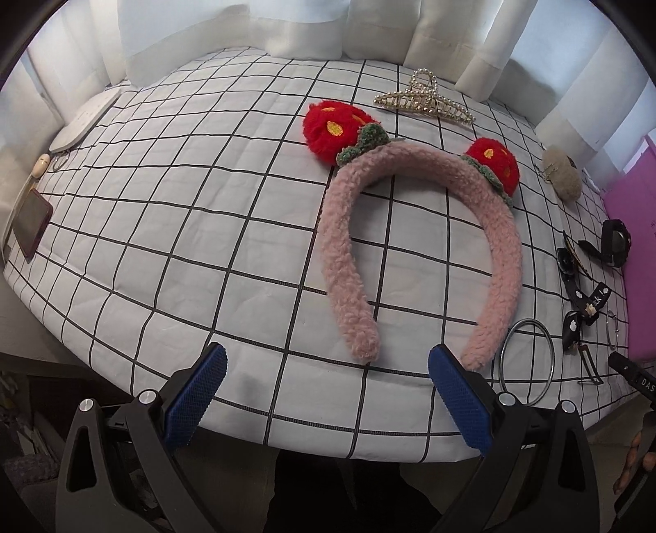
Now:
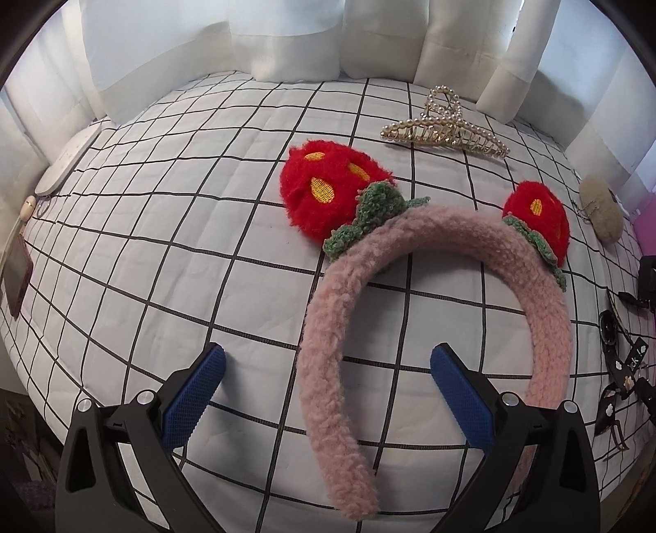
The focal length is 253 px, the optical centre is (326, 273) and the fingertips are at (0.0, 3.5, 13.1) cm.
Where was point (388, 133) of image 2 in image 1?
[379, 101]
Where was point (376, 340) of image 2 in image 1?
[369, 228]
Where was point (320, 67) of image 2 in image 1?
[326, 49]
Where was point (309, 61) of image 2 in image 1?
[318, 44]
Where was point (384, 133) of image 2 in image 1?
[376, 101]
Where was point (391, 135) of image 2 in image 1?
[381, 103]
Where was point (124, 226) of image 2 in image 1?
[163, 159]
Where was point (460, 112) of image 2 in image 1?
[436, 89]
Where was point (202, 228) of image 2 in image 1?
[238, 157]
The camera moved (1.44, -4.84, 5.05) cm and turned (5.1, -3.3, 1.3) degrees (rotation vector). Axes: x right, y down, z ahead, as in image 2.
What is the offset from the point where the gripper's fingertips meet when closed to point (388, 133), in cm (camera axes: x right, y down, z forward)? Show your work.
Same point in image 1: (379, 101)
Lens distortion: too large to triangulate
Depth ≈ 15.8 cm
Right of the camera ≈ 4.5 cm
Down from the camera ≈ -10.2 cm
Offset = (right, down, depth) − fingertips = (4.5, -10.2, 15.8) − (0.0, 3.5, 13.1) = (4.5, -13.7, 2.7) cm
Between the fingers? no
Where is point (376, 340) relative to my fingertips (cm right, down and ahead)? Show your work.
Same point in image 1: (369, 228)
Lens distortion: small
With the camera's turn undone = (369, 228) rotated by (-5.1, 3.3, -1.3) degrees = (383, 249)
Parallax in y = 249 − 340 = -91 px
Pixels from centre = 249 − 273 = -24 px
Depth = (focal length × move down − pixels from centre × move ahead) / parallax = (253 × (-4.84) − (-24) × 5.05) / (-91) = (-1224.52 − (-121.2)) / (-91) = -1103.32 / (-91) = 12.1 cm
Right of the camera = (x − centre x) × depth / focal length = (376 − 326) × 12.1 / 253 = 2.4 cm
Down from the camera = (y − centre y) × depth / focal length = (340 − 273) × 12.1 / 253 = 3.2 cm
Offset = (right, down, depth) − fingertips = (2.4, 3.2, 12.1) − (0.0, 3.5, 13.1) = (2.4, -0.3, -1.0) cm
Between the fingers? maybe
